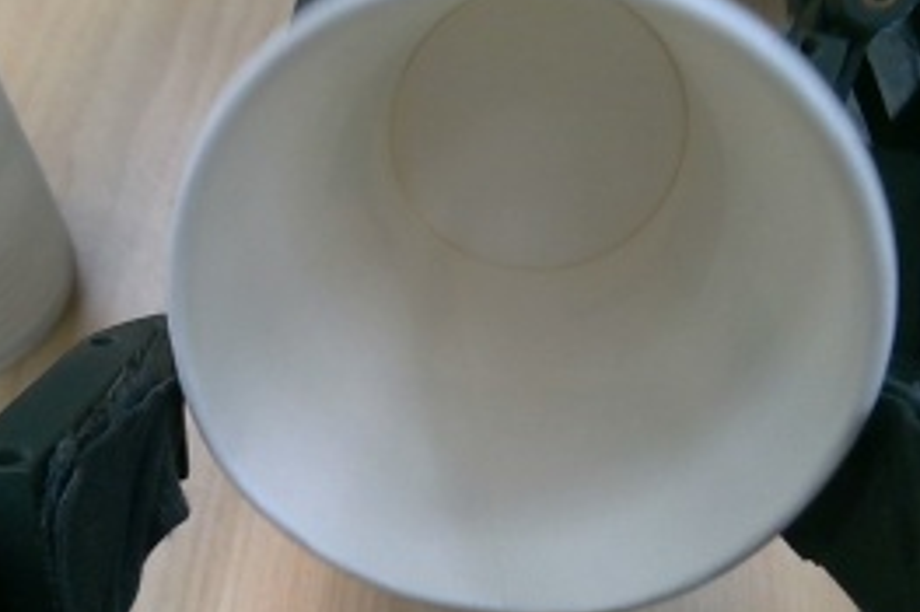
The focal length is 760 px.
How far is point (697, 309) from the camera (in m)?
0.10
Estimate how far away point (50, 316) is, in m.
0.21
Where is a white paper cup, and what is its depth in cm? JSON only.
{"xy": [533, 281], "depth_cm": 12.8}
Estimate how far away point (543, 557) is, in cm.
9.1
